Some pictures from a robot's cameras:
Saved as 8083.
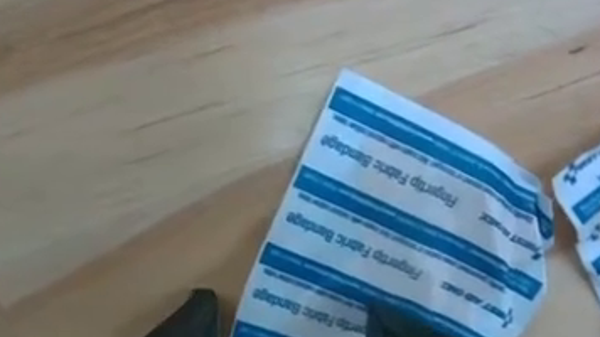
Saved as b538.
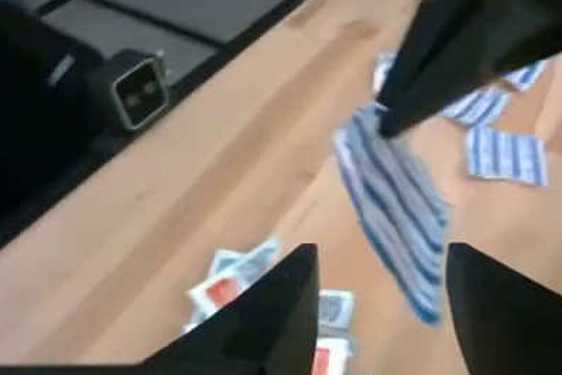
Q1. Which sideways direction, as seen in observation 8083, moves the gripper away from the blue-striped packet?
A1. left

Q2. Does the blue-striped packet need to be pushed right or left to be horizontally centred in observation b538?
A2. left

